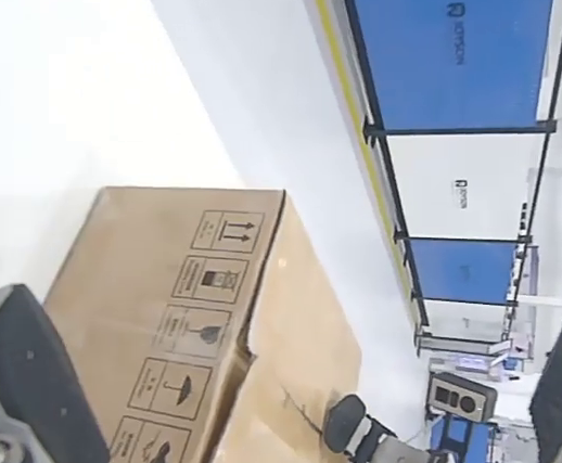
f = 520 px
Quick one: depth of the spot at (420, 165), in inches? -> 143.6in
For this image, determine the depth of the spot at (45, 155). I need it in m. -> 0.383m
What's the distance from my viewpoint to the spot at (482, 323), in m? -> 5.537m
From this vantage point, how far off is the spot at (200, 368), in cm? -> 31.0cm
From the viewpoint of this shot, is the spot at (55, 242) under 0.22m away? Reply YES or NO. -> NO
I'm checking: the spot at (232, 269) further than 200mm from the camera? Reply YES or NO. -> YES
